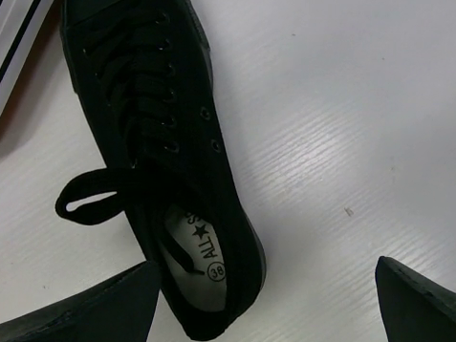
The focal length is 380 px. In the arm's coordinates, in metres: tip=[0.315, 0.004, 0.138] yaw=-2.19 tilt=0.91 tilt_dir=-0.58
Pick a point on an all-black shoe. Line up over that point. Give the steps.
All-black shoe: at (137, 50)
Where the gripper would land: (280, 254)
Error right in the image ≈ -0.078 m
Error up in the image ≈ 0.120 m
Image right, in the arm's axes = (cos(yaw), sin(yaw)) = (cos(-2.19), sin(-2.19)) = (-0.580, -0.814)
Image up, in the arm's axes = (-sin(yaw), cos(yaw)) = (0.814, -0.580)
Move = error right · image right + error up · image up = -0.078 · (-0.580, -0.814) + 0.120 · (0.814, -0.580) = (0.143, -0.006) m
New position = tip + move = (0.315, 0.004) + (0.143, -0.006) = (0.458, -0.002) m
Distance to move = √(0.143² + (-0.006)²) = 0.143 m
Lined up to begin with (within 0.02 m)? 0.143 ≥ 0.02, so no
